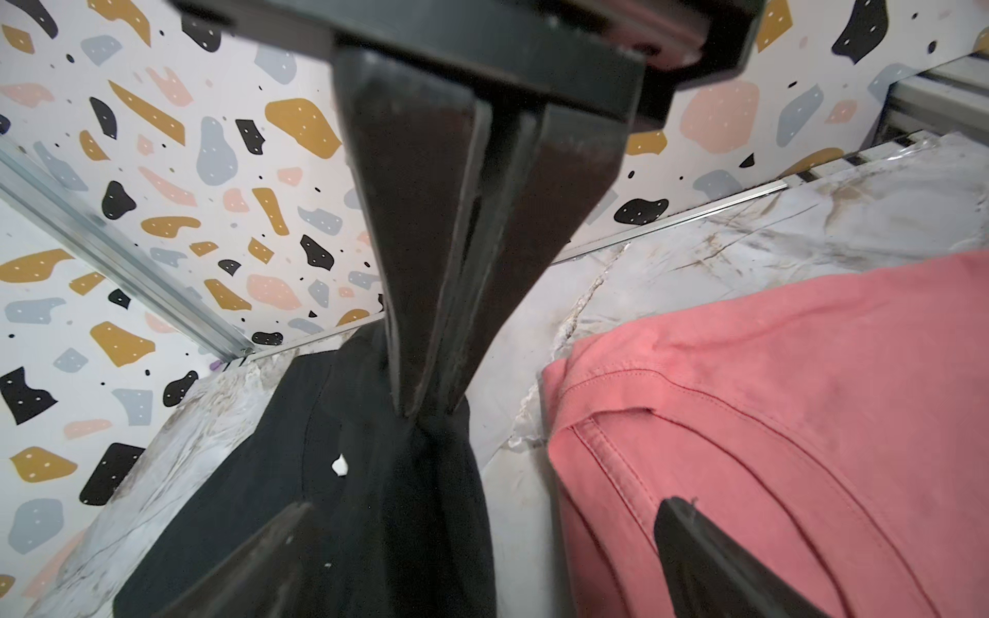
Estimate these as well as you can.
* **the dusty pink t-shirt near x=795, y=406 axial distance ahead of gripper:** 0.047 metres
* **sideways alignment to the dusty pink t-shirt:** right 0.124 metres
